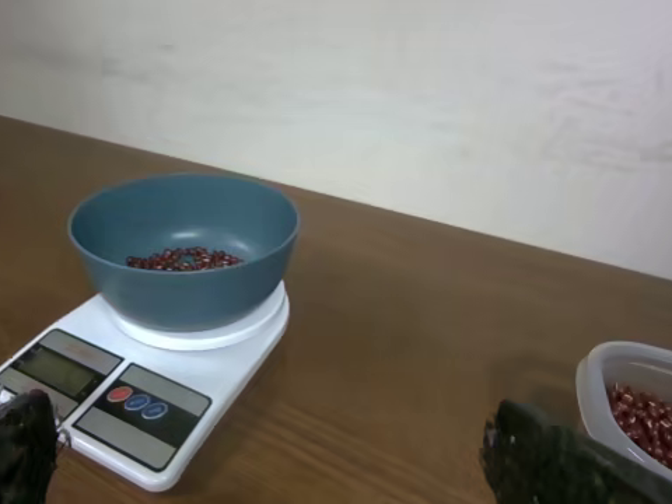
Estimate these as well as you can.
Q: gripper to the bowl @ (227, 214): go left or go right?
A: left
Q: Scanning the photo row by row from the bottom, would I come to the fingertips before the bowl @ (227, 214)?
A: yes
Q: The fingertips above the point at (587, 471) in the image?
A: yes
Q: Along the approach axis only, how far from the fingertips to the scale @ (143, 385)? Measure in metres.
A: 0.163 m
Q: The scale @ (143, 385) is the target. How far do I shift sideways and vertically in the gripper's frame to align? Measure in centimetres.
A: 9.0 cm left, then 13.4 cm down
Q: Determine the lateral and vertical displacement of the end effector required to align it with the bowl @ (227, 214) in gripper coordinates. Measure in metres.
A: 0.048 m left, then 0.070 m down
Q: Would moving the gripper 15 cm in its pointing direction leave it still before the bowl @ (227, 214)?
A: yes
